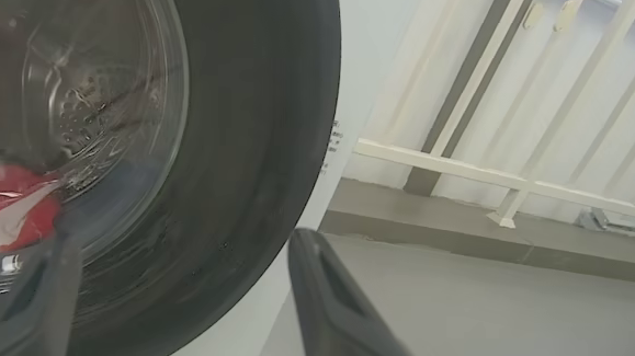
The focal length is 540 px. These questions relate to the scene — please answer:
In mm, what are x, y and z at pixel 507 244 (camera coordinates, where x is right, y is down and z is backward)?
(581, 214, -1849)

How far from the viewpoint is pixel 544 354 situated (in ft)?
4.55

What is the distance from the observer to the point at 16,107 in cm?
39.7

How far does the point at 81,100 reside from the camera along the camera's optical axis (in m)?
0.40

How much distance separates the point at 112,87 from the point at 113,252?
12.8 centimetres

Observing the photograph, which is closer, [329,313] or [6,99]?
[329,313]

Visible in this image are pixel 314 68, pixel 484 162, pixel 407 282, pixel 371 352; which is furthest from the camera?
pixel 484 162

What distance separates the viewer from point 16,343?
71 mm

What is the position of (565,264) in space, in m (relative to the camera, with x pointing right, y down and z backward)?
(0.790, 0.287, -1.953)

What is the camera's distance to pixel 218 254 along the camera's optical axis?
1.280ft

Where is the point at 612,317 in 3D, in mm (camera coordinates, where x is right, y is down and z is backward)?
(840, 409, -1752)

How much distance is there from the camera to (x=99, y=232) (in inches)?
15.89

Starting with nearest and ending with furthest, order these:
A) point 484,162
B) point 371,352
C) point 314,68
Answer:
1. point 371,352
2. point 314,68
3. point 484,162

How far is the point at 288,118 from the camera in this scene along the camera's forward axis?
0.36 metres

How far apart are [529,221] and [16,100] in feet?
6.39

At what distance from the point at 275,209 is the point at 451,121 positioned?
4.913ft

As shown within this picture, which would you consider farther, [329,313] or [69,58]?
[69,58]

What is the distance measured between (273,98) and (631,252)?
2.13 m

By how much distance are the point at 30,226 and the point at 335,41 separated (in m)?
0.28

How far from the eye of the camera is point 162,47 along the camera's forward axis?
1.187ft

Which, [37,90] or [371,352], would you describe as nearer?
[371,352]

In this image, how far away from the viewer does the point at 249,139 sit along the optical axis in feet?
1.20

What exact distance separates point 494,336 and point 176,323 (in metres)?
1.15
